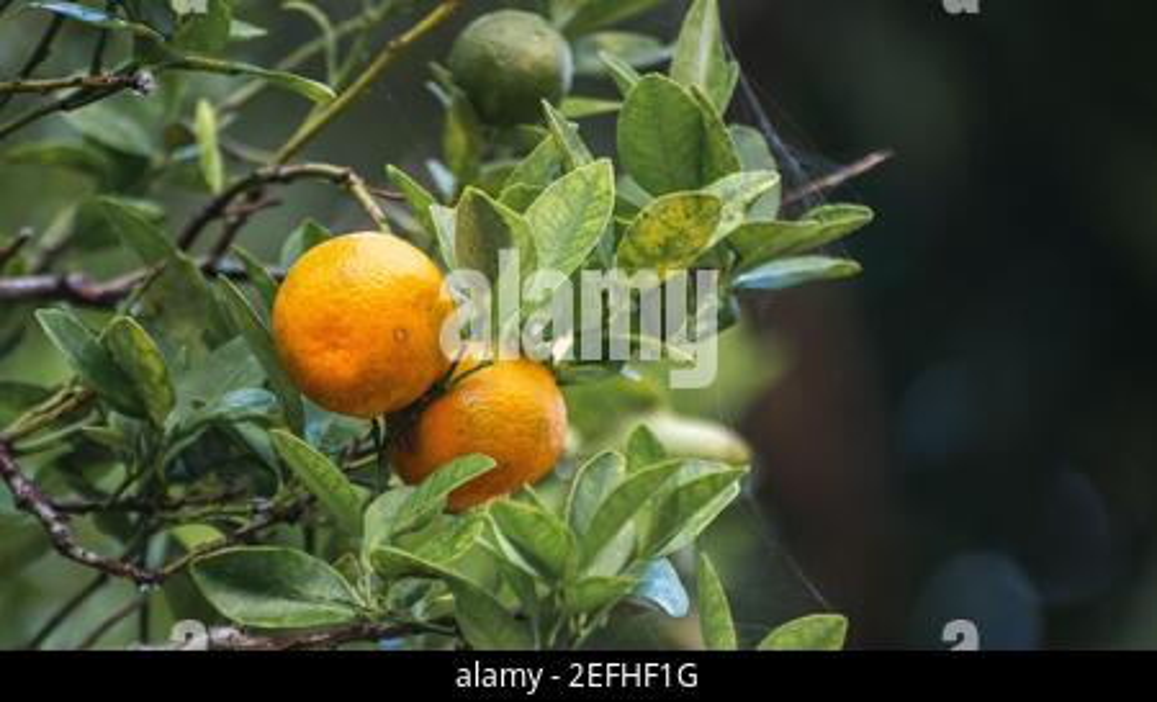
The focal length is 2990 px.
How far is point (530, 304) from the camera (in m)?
0.717
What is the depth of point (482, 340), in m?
0.738
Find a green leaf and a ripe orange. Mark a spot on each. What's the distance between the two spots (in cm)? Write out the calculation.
Green leaf: at (276, 587), depth: about 72.8 cm
Ripe orange: at (363, 325), depth: about 72.7 cm
Offset across the image: about 6.7 cm
Depth offset = 72.8 - 72.7 = 0.1 cm
Distance = sqrt(offset across the image^2 + depth offset^2) = sqrt(6.7^2 + 0.1^2) = 6.7 cm
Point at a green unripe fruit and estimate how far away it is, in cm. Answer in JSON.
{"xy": [512, 65], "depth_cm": 86.2}
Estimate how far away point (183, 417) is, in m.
0.803
